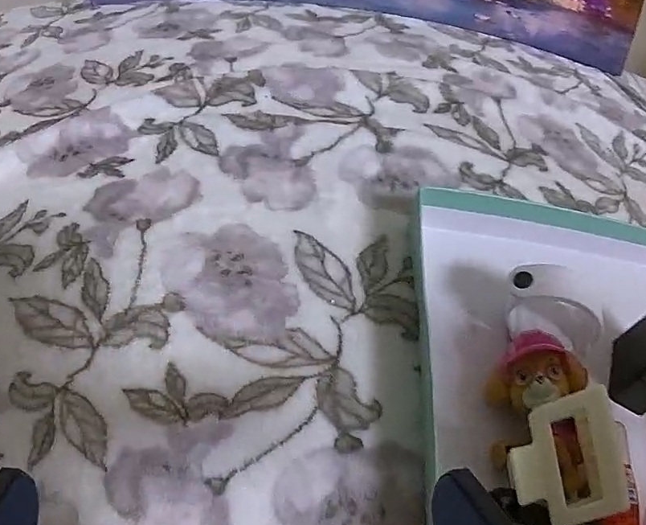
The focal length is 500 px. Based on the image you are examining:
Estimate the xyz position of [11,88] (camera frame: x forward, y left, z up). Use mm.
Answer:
(347, 257, 163)

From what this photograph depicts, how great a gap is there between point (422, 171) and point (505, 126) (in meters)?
0.108

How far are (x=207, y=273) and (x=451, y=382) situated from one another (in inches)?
5.31

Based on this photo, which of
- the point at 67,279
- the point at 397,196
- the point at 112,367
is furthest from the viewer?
the point at 397,196

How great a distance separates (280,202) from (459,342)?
12.7cm

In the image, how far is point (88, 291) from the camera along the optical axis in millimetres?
238

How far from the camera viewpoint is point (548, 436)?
17.8 cm

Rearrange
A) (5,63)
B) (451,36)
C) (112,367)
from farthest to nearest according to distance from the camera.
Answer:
(451,36) → (5,63) → (112,367)

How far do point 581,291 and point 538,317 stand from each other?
0.084 ft

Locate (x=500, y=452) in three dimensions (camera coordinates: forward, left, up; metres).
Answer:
(0.204, -0.084, -0.082)

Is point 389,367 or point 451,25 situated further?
point 451,25

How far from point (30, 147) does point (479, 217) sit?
0.290m

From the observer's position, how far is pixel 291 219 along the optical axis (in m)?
0.280

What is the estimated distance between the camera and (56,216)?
0.867ft

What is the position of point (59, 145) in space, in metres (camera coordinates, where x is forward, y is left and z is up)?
(0.296, 0.174, 0.085)

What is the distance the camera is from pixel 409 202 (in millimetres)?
300

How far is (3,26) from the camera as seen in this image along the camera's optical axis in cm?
42.3

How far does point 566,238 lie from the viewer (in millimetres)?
290

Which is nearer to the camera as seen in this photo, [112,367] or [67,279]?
[112,367]

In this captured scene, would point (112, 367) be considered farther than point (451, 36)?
No

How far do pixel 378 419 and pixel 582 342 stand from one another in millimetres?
113

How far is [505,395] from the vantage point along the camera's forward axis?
0.698ft

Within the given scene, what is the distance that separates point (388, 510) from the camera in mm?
193
